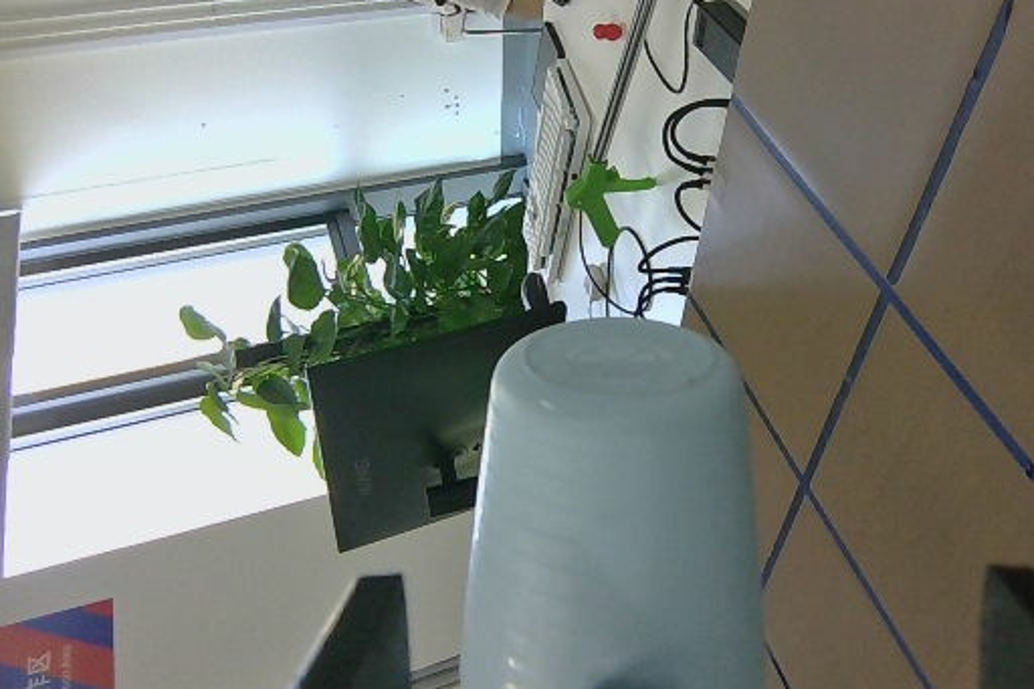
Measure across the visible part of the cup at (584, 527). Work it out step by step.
True size ≈ 6.9 cm
Edges: (473, 527), (754, 527)
Size in pixels = 754 - 473 = 281 px
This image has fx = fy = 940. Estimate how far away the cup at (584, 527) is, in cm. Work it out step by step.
Distance = focal length · true size / size in pixels = 940 · 6.9 / 281 = 23.1 cm
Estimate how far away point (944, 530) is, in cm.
63.7
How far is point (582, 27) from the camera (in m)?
1.30
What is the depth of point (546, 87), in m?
1.44
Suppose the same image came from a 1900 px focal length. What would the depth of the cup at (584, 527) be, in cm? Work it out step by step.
Distance = focal length · true size / size in pixels = 1900 · 6.9 / 281 = 46.7 cm
